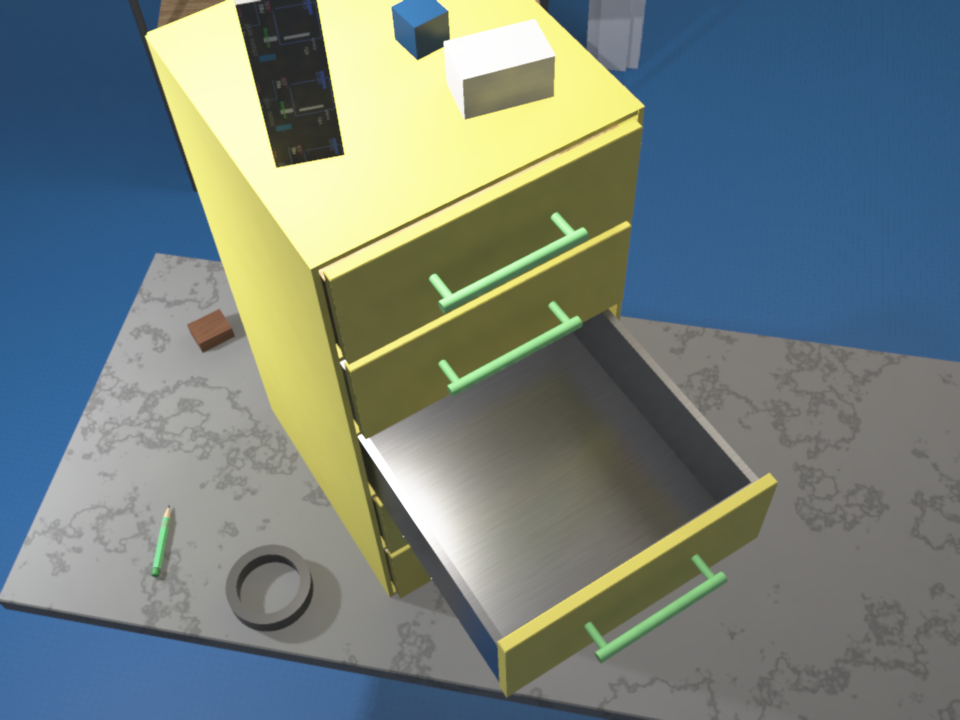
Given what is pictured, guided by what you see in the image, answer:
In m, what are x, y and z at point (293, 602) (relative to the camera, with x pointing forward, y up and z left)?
(1.355, -0.286, 0.220)

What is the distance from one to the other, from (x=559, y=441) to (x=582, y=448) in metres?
0.025

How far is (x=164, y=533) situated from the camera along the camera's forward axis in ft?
4.685

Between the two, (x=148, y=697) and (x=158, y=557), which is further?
(x=148, y=697)

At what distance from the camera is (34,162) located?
2661mm

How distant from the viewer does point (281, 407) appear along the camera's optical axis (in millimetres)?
1436

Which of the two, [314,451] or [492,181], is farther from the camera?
[314,451]

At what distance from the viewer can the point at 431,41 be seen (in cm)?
98.9

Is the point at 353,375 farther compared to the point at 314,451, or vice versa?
the point at 314,451

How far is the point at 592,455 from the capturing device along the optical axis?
1.189 metres

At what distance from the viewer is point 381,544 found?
49.82 inches

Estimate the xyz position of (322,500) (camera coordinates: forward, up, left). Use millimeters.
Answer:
(1458, -178, 200)

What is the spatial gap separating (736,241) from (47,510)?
5.087ft

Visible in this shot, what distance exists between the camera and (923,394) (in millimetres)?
1519

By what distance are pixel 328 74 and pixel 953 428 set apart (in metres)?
1.006

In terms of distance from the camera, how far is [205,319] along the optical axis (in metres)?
1.600

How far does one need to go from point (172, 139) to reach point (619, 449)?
183.3 centimetres

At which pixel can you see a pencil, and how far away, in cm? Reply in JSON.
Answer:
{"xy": [161, 544], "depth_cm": 141.9}
